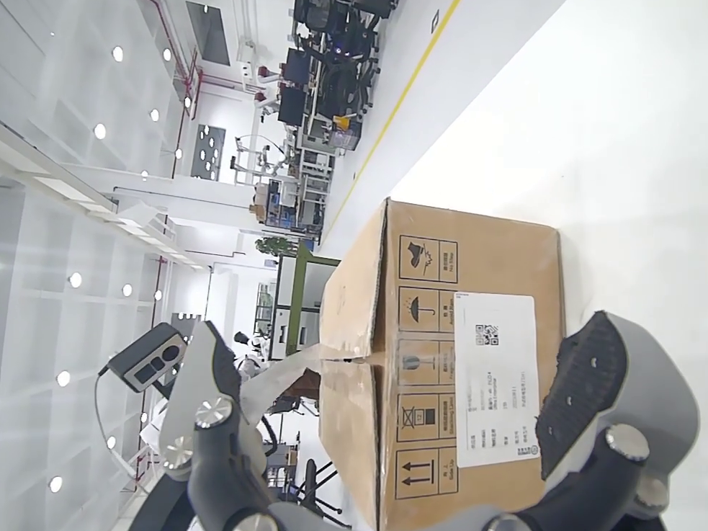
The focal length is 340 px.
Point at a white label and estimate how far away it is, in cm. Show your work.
Position in the image: (495, 327)
Opposite edges: (495, 294), (499, 462)
Size in pixels = √((499 - 495)² + (462 - 294)²) = 168 px
Actual size ≈ 12.8 cm
Distance from the camera = focal length · actual size / size in pixels = 340 · 12.8 / 168 = 25.9 cm
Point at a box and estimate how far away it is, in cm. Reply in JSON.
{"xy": [402, 357], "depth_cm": 24.0}
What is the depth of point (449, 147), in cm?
51.3
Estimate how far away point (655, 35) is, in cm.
22.7
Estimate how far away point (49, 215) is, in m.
4.180
